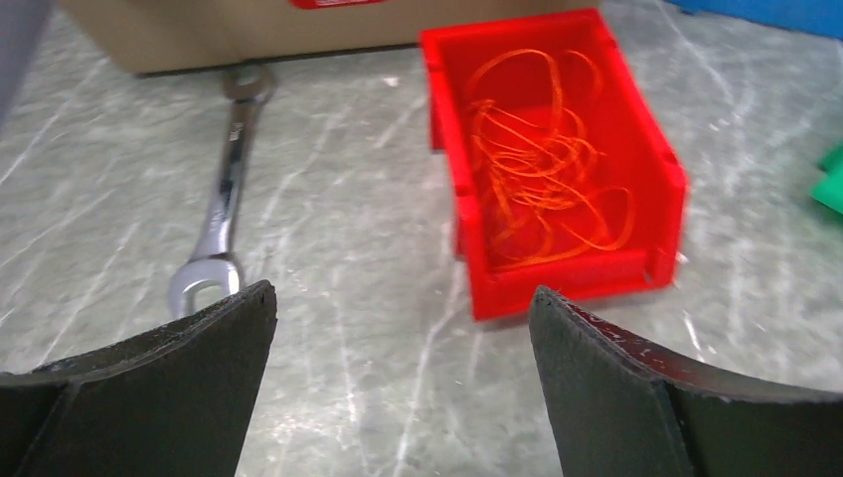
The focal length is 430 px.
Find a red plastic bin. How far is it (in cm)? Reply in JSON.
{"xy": [598, 273], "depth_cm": 24.2}
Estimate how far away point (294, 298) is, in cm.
28.3
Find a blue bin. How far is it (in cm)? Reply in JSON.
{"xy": [800, 19], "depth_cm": 36.2}
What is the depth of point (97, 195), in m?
0.32
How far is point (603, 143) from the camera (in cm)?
27.8
